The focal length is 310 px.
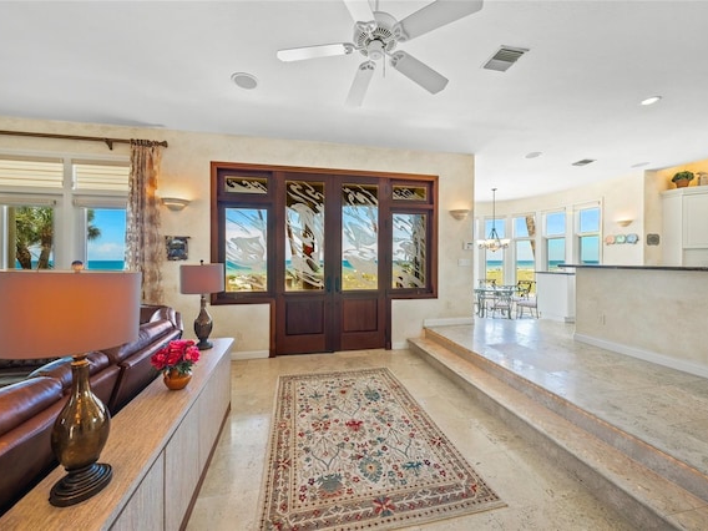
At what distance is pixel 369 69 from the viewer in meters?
2.27

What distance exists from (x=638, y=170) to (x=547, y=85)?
451cm

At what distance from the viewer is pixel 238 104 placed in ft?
11.1

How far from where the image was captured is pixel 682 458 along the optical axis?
179cm

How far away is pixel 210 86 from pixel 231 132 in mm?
1181

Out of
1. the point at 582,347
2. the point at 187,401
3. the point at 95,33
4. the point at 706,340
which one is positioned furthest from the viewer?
the point at 582,347

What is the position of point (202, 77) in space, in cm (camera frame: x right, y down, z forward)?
(-145, -179, 290)

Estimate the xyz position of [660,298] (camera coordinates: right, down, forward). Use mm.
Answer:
(3371, 362, 3457)

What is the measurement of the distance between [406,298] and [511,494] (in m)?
3.16

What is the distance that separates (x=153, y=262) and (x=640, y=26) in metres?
5.33

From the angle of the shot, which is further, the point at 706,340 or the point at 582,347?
the point at 582,347

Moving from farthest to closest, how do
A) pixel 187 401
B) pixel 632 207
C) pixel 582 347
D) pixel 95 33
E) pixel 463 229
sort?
1. pixel 632 207
2. pixel 463 229
3. pixel 582 347
4. pixel 95 33
5. pixel 187 401

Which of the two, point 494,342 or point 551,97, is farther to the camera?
point 494,342

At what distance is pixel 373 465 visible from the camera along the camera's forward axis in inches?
84.4

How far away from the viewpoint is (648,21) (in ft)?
7.46

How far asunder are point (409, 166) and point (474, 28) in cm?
262

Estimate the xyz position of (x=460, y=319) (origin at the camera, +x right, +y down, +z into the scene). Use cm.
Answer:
(178, 90, 518)

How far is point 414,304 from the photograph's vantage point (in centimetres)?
496

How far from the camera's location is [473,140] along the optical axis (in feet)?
14.8

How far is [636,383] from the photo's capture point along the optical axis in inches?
112

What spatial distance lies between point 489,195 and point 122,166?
780cm

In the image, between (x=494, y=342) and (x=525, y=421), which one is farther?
(x=494, y=342)

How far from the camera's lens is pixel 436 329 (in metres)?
4.89
